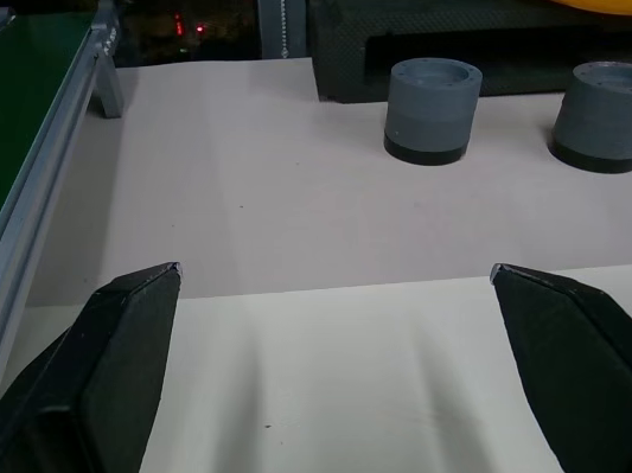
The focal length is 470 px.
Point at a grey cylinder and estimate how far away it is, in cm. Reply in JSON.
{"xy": [433, 90], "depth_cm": 28.6}
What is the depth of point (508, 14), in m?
0.34
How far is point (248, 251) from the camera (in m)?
0.25
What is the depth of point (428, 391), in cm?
17.7
